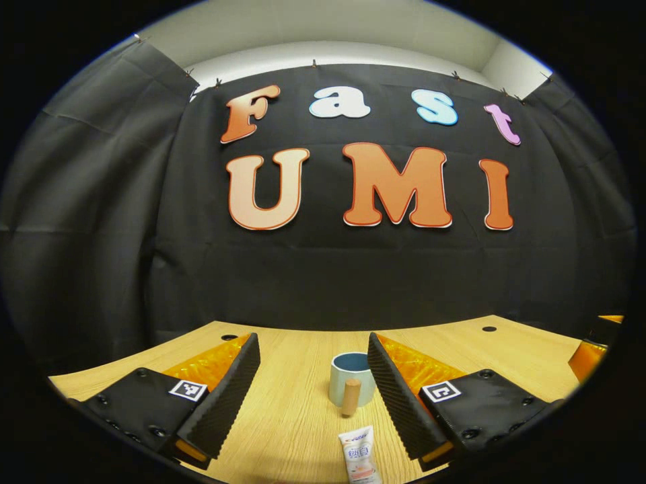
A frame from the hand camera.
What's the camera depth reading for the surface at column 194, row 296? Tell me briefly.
The z-distance from the camera to the surface at column 194, row 296 is 29.4 in.
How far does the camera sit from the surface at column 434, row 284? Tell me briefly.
Measured from the camera, the surface at column 434, row 284 is 26.9 in away.
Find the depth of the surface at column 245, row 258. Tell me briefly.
The surface at column 245, row 258 is at a depth of 28.9 in.
